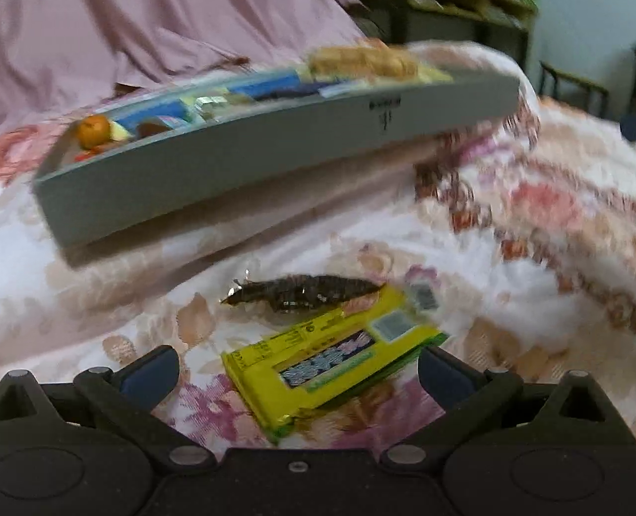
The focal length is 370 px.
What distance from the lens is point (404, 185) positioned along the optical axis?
31.4 centimetres

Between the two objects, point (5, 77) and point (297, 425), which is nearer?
point (297, 425)

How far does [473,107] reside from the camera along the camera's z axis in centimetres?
23.9

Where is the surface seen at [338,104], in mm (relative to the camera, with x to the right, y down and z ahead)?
(11, -79, 179)

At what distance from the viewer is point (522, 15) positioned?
1.465 m

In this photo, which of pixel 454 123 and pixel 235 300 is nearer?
pixel 235 300

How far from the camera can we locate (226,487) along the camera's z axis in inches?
1.98

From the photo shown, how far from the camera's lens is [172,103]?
0.355 metres

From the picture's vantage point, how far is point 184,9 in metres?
0.695

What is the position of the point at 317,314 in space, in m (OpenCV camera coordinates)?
(0.000, 0.031, 0.204)

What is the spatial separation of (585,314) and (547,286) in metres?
0.037

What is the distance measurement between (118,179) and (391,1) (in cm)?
129.9

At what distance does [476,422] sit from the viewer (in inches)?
2.70

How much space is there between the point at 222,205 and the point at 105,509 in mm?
173

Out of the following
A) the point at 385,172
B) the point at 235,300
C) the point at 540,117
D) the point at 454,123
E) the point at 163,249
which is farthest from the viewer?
the point at 540,117

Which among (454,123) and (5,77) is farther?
(5,77)

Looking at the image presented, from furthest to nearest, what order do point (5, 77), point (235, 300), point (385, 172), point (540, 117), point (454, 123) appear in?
point (5, 77) > point (540, 117) > point (385, 172) > point (454, 123) > point (235, 300)

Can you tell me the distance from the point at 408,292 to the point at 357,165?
95mm

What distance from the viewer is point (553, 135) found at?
0.418 meters

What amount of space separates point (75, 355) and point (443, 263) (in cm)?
23.9

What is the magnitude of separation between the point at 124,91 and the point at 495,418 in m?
0.783

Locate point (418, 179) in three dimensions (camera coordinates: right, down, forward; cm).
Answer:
(9.2, -7.1, 32.4)

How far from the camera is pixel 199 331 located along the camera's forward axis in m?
0.202
